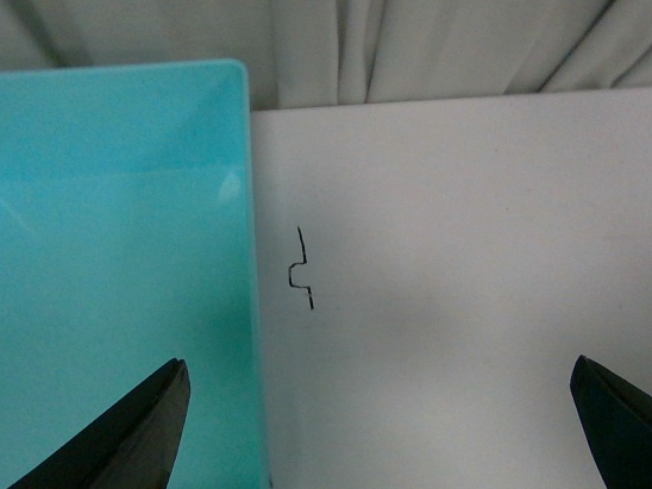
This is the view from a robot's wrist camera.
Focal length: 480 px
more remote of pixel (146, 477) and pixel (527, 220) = pixel (527, 220)
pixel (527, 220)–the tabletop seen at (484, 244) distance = 1.8 in
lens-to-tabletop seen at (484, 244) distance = 15.1 in
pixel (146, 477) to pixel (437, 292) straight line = 11.9 in
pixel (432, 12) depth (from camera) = 14.3 in
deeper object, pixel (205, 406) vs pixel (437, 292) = pixel (437, 292)
